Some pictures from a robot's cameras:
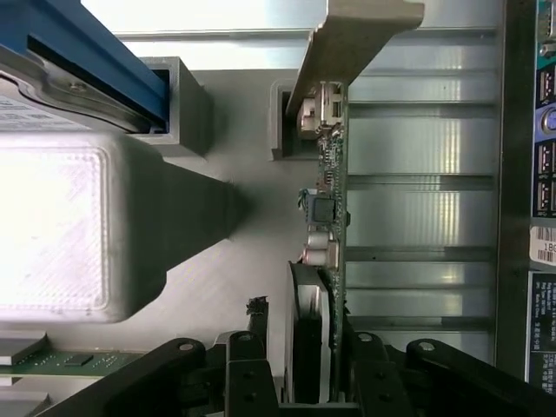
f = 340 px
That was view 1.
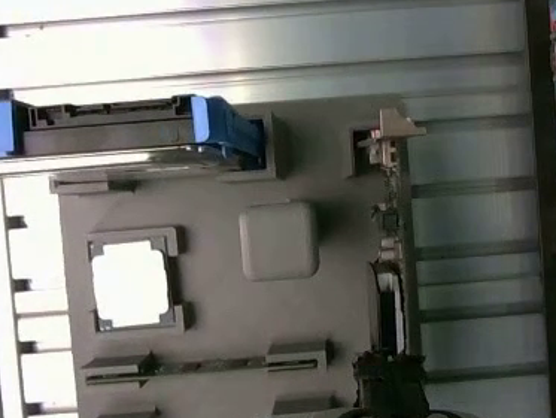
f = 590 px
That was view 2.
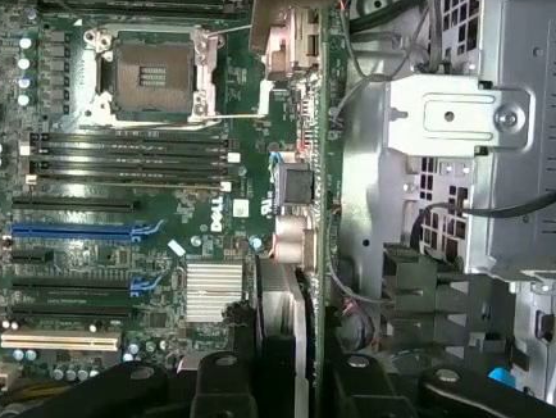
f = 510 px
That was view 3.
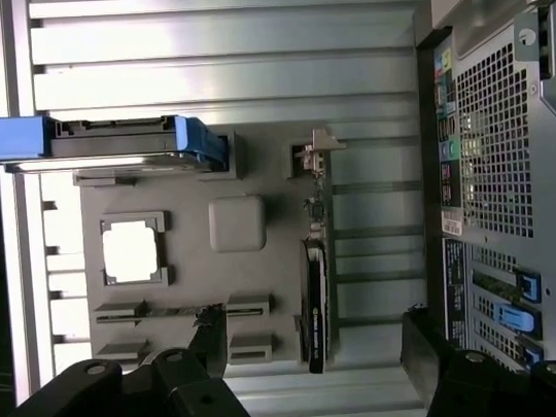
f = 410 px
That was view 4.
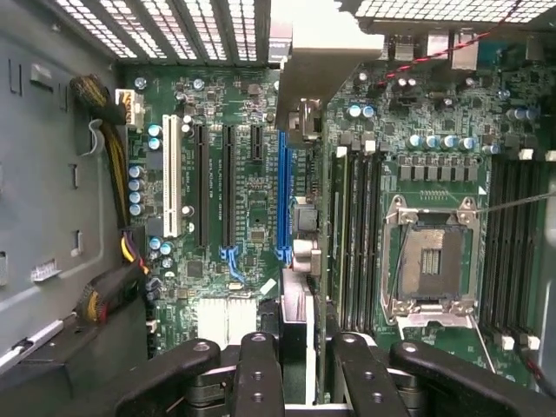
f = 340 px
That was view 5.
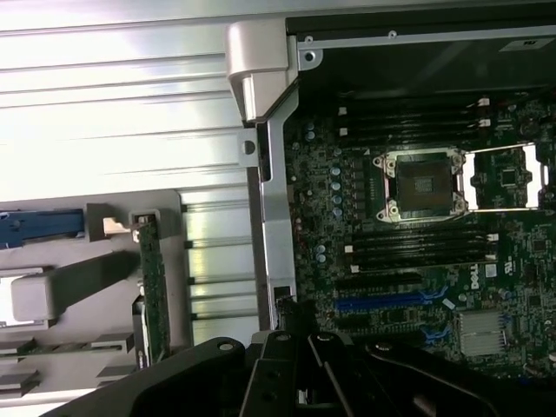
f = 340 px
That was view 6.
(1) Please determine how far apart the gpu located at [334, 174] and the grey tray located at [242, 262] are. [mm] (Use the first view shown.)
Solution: 93 millimetres.
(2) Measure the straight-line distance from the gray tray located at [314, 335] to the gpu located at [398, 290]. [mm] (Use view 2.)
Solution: 98 millimetres.
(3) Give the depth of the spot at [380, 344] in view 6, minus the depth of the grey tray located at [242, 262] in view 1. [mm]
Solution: -84 millimetres.
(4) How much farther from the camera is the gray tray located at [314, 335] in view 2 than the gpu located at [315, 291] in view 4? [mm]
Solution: 88 millimetres.
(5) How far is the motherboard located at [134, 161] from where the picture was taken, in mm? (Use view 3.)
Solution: 367 millimetres.
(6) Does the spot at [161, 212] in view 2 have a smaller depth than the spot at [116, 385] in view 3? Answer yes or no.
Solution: No.
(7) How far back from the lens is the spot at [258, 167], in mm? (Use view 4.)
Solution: 353 millimetres.
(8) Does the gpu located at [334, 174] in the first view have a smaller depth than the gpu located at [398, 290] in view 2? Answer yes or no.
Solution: Yes.
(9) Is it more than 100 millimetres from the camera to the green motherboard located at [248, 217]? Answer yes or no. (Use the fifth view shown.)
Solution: Yes.
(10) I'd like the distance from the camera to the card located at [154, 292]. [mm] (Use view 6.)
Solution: 309 millimetres.
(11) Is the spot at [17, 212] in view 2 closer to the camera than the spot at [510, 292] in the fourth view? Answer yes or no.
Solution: No.
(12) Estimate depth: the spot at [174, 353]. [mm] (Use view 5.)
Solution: 98 millimetres.
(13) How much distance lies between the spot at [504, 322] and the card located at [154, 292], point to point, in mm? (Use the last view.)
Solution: 359 millimetres.
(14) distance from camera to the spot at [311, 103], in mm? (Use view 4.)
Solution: 354 millimetres.
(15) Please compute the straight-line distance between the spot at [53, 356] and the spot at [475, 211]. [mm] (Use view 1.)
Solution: 245 millimetres.
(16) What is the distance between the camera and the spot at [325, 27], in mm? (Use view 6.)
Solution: 199 millimetres.
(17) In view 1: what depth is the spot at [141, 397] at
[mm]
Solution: 81 millimetres.
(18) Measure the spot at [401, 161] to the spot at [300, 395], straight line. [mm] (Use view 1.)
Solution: 131 millimetres.
